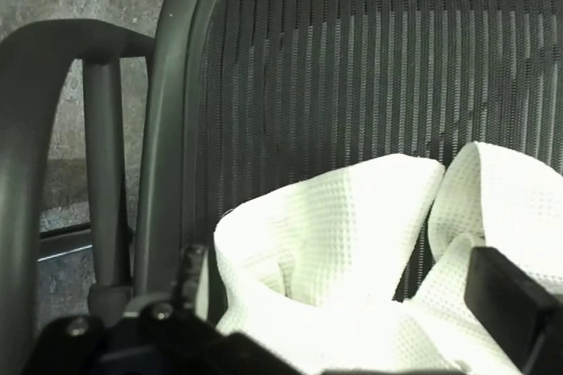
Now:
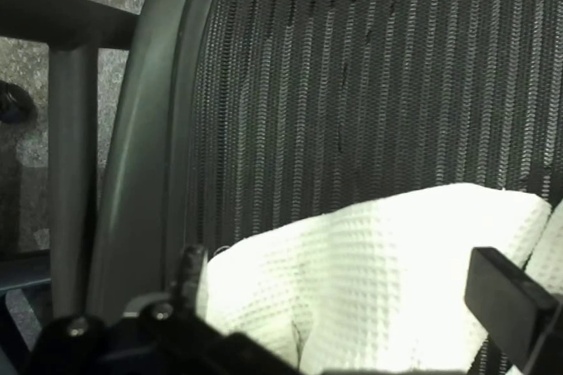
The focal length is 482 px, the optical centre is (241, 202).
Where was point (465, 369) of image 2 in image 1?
[397, 282]
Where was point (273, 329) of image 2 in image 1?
[265, 269]
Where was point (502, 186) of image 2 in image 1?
[414, 153]
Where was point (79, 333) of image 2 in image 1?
on the gripper
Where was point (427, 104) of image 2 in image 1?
[363, 100]
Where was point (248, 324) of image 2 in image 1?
[246, 267]
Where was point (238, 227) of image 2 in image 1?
[235, 194]
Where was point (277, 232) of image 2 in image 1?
[267, 196]
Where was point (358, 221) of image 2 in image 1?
[329, 183]
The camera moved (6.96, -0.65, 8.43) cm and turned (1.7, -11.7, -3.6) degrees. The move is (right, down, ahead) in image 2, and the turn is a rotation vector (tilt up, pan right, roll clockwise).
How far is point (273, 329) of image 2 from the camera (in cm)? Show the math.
In image 1: (265, 269)
Lens distortion: small
Corrected for the turn = (265, 269) rotated by (-1.7, 11.7, 3.6) degrees = (361, 291)
Shift in x = 361 − 273 = 88 px
Pixels from centre = 361 − 241 = 120 px
Depth = (focal length × move right − pixels from centre × move ahead) ÷ shift = (482 × 6.96 − 120 × 8.43) ÷ 88 = (3354.72 − 1011.6) ÷ 88 = 2343.12 ÷ 88 = 26.6 cm
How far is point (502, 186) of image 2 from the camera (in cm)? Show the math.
In image 1: (414, 153)
Lens distortion: small
Corrected for the turn = (414, 153) rotated by (-1.7, 11.7, 3.6) degrees = (538, 178)
Shift in x = 538 − 502 = 36 px
Pixels from centre = 538 − 241 = 297 px
Depth = (focal length × move right − pixels from centre × move ahead) ÷ shift = (482 × 6.96 − 297 × 8.43) ÷ 36 = (3354.72 − 2503.71) ÷ 36 = 851.01 ÷ 36 = 23.6 cm
